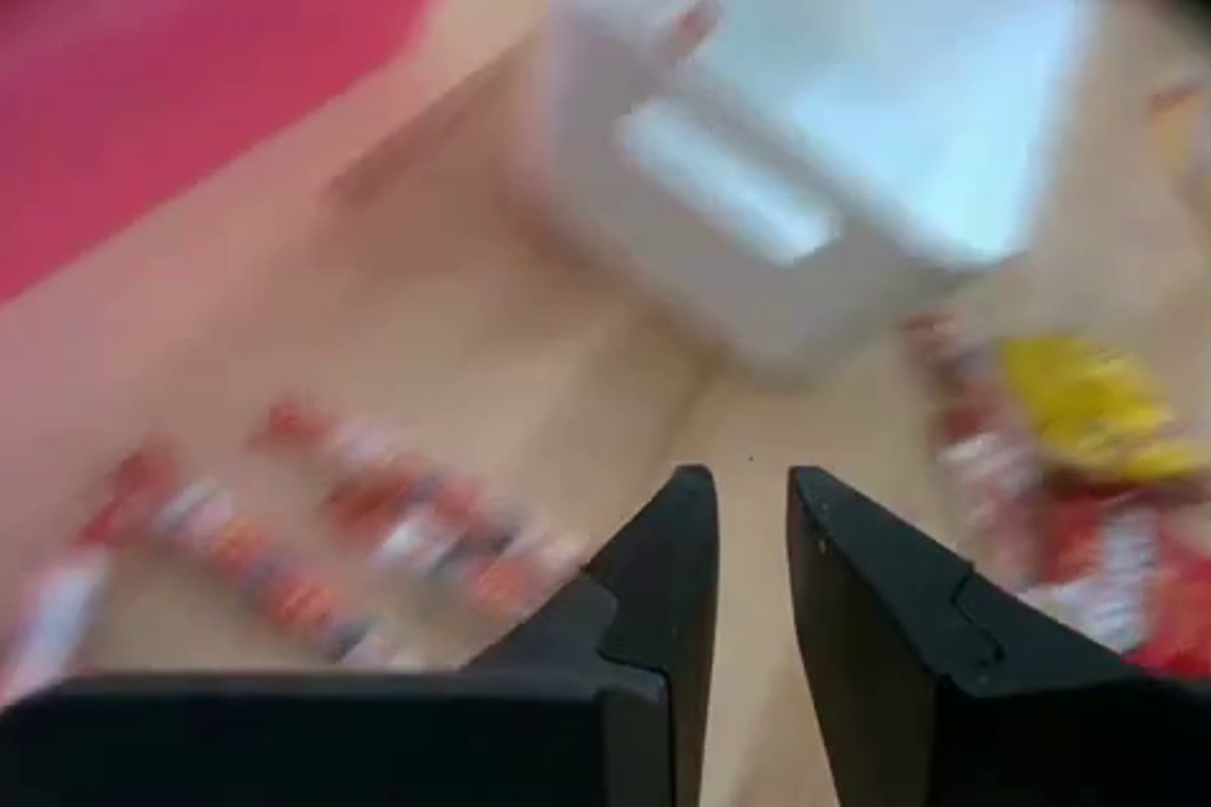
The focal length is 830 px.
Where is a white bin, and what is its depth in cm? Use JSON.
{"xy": [792, 169], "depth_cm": 19.2}
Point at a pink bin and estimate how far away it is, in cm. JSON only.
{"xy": [108, 31], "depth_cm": 14.9}
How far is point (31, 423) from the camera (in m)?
0.171
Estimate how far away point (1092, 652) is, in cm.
6.1
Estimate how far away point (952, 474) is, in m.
0.268
